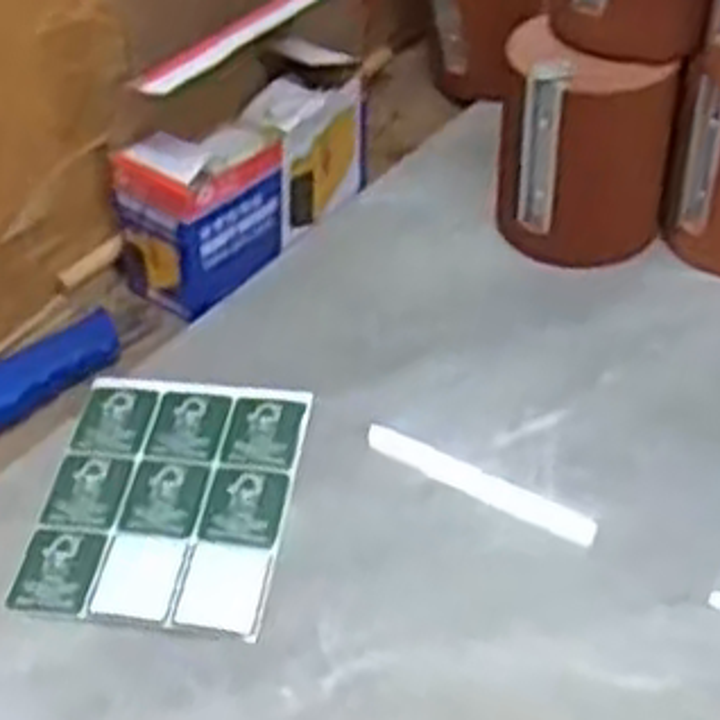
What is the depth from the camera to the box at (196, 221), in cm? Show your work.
Opposite edges: (192, 141), (192, 320)
True size across the view ~ 8.9 cm
Apparent size = 320 - 141 = 179 px
Focal length ~ 1340 px
Depth = focal length * true size / apparent size = 1340 * 8.9 / 179 = 66.6 cm
